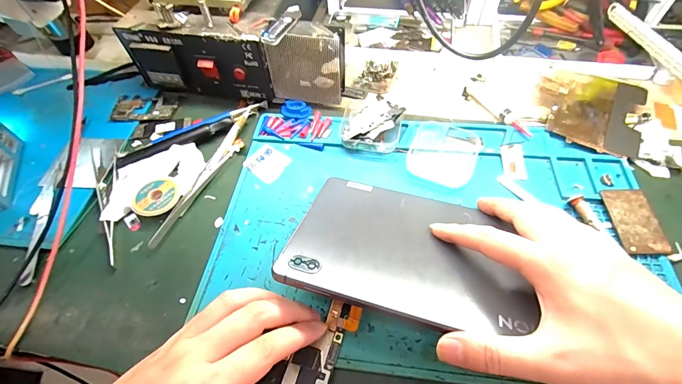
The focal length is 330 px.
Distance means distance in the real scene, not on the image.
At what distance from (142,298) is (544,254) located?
0.990 ft

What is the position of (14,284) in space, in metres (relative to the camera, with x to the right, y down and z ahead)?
(-0.277, 0.079, 0.278)

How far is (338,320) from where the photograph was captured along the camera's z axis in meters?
0.248

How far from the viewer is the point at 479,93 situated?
39.1 cm

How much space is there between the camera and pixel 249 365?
0.640ft

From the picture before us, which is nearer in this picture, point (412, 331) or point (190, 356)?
point (190, 356)

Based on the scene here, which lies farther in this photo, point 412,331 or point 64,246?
point 64,246

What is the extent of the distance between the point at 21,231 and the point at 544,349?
436mm

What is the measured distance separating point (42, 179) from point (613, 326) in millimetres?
483

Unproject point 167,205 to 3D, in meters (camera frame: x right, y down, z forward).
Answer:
(-0.165, 0.013, 0.311)

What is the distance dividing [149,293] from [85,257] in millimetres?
78

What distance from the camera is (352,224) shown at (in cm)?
26.4

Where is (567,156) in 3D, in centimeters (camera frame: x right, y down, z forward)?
(22.5, -3.5, 32.6)

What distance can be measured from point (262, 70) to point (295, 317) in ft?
0.848

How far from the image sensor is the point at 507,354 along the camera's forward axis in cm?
17.7

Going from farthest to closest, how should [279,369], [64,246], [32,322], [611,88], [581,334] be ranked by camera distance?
1. [611,88]
2. [64,246]
3. [32,322]
4. [279,369]
5. [581,334]

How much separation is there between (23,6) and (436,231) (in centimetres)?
47.7

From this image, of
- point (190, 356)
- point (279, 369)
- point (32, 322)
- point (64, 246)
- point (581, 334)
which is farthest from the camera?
point (64, 246)

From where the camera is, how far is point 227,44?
1.088 feet

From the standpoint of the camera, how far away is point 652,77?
0.390 metres

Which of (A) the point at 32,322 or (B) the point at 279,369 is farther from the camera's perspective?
(A) the point at 32,322

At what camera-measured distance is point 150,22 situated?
0.334 metres

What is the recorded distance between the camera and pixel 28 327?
261mm
